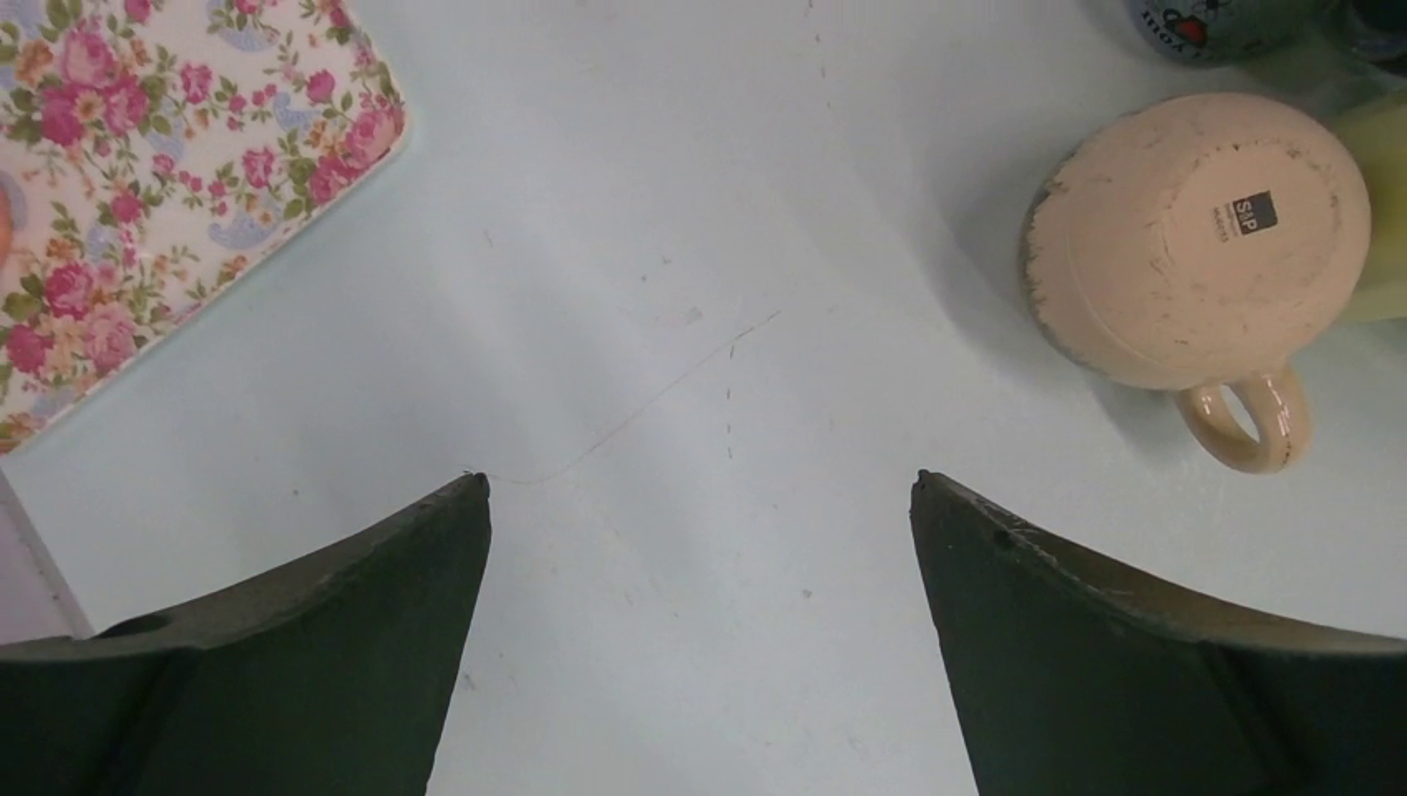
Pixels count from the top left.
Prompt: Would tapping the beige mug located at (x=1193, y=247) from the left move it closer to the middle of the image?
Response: no

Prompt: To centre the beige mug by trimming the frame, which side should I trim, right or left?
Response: left

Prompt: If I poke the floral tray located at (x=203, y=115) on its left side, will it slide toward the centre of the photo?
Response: yes

